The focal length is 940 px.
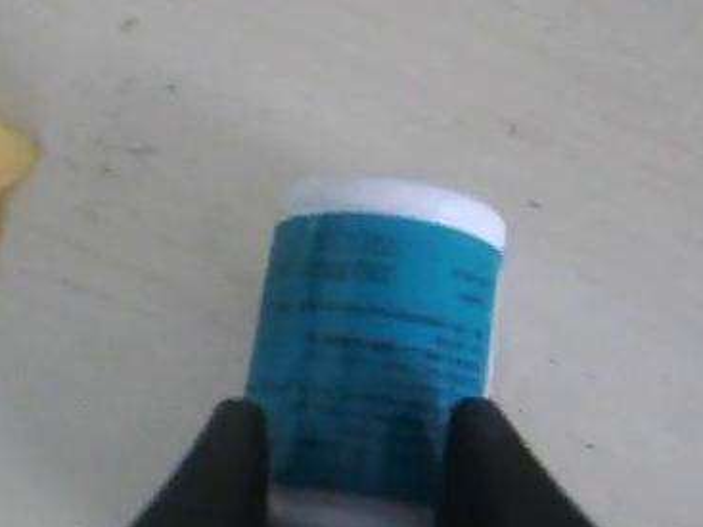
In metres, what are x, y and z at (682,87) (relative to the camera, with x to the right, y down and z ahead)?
(0.059, -0.031, 0.167)

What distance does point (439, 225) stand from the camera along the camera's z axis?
0.117 m

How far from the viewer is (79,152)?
0.186 meters

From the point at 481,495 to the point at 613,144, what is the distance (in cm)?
9.0

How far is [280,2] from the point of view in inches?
7.29

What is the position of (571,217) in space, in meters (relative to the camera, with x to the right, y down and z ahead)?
(0.039, -0.008, 0.166)

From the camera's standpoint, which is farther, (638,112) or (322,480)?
(638,112)

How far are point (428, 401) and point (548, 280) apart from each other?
0.058 metres

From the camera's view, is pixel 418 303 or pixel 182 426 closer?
pixel 418 303

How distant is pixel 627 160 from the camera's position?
0.167 metres

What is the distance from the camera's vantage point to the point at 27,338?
17.8 centimetres

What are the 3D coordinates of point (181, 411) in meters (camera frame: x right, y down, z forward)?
(-0.030, 0.026, 0.170)

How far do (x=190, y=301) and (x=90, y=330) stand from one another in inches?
0.77

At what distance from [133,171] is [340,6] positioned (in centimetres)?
5.1

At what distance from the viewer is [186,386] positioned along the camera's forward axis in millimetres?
171

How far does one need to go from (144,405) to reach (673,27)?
0.385 feet

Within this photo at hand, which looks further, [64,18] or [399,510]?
[64,18]

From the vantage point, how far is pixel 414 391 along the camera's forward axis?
0.114 m

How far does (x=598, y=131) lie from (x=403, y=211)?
0.067 metres

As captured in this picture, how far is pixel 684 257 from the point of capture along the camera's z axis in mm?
162

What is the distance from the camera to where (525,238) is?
167 millimetres
